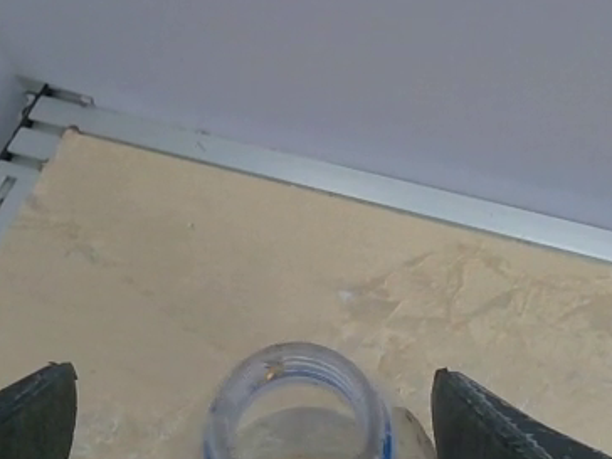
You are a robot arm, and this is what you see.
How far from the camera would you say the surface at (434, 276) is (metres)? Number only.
0.369
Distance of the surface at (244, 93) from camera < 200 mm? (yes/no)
no
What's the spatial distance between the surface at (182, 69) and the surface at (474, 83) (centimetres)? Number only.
17.5
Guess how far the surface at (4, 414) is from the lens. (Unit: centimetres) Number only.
10.8
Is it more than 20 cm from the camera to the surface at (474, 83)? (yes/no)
yes
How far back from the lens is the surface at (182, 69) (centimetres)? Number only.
40.6
